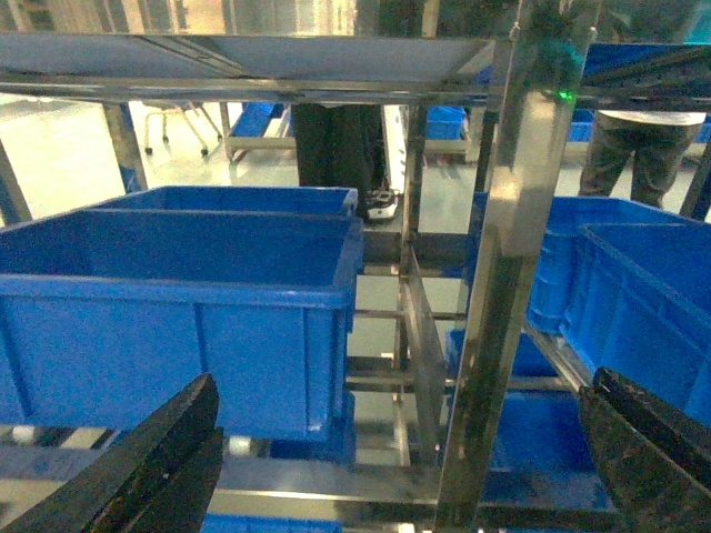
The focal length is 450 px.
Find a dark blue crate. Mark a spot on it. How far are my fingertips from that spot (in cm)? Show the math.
Where the fingertips would meet: at (405, 378), depth ≈ 10.0 cm
Dark blue crate: at (309, 202), depth ≈ 104.0 cm
Ahead = object depth - fingertip depth = 104.0 - 10.0 = 94.0 cm
Right of the fingertips ≈ -14.0 cm
Down from the fingertips ≈ -19.5 cm
Straight-line distance = √(ahead² + right² + down²) = √(94.0² + (-14.0)² + (-19.5)²) = 97.0 cm
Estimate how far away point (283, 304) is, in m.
0.39
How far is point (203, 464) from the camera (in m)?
0.09
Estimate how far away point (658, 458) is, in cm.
7.8
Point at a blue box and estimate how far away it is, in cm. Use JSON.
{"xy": [124, 304], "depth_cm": 40.7}
